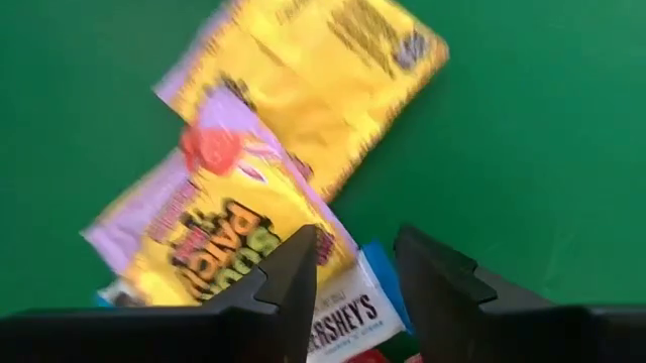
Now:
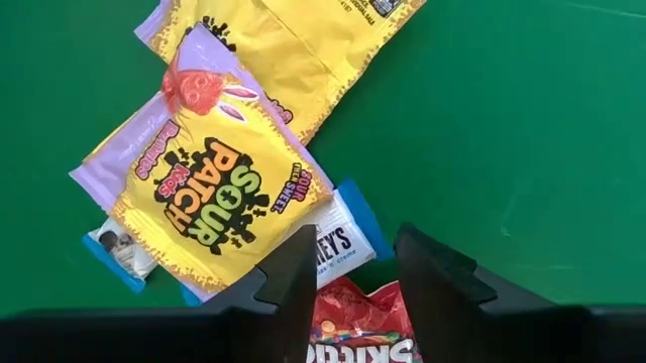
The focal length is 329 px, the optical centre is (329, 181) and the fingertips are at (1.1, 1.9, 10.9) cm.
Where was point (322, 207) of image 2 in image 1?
[345, 272]
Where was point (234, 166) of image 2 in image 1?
[253, 229]
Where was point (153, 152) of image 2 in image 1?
[170, 214]
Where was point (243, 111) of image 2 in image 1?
[263, 171]
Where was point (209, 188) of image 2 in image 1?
[226, 252]
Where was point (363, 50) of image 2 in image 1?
[385, 103]
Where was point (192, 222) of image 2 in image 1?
[207, 288]
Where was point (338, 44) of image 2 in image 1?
[358, 98]
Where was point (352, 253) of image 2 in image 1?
[379, 324]
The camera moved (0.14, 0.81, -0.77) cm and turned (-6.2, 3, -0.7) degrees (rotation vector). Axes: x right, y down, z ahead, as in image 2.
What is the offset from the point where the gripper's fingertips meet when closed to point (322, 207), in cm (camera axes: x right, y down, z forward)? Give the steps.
Same point in image 1: (345, 272)
Lens distortion: small
With the camera's turn undone = (345, 272) rotated by (6.2, -3, 0.7) degrees = (327, 235)
Parallax in y = 235 - 207 = 28 px
Pixels from centre = 235 - 181 = 54 px
Depth = (focal length * move down - pixels from centre * move ahead) / parallax = (329 * 0.81 - 54 * (-0.77)) / 28 = (266.49 - (-41.58)) / 28 = 308.07 / 28 = 11.0 cm
Right of the camera = (x - centre x) * depth / focal length = (322 - 329) * 11.0 / 329 = -0.2 cm
Down from the camera = (y - centre y) * depth / focal length = (207 - 181) * 11.0 / 329 = 0.9 cm
From the fingertips = (right, down, depth) - fingertips = (-0.2, 0.9, 11.0) - (1.1, 1.9, 10.9) = (-1.3, -1.0, 0.1) cm
Is that point where the fingertips would close? yes
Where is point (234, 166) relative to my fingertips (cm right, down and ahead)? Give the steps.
Same point in image 1: (253, 229)
Lens distortion: small
With the camera's turn undone = (253, 229) rotated by (6.2, -3, 0.7) degrees = (235, 192)
Parallax in y = 192 - 166 = 26 px
Pixels from centre = 192 - 181 = 11 px
Depth = (focal length * move down - pixels from centre * move ahead) / parallax = (329 * 0.81 - 11 * (-0.77)) / 26 = (266.49 - (-8.47)) / 26 = 274.96 / 26 = 10.6 cm
Right of the camera = (x - centre x) * depth / focal length = (234 - 329) * 10.6 / 329 = -3.1 cm
Down from the camera = (y - centre y) * depth / focal length = (166 - 181) * 10.6 / 329 = -0.5 cm
From the fingertips = (right, down, depth) - fingertips = (-3.1, -0.5, 10.6) - (1.1, 1.9, 10.9) = (-4.2, -2.4, -0.3) cm
Is that point where the fingertips would close? no
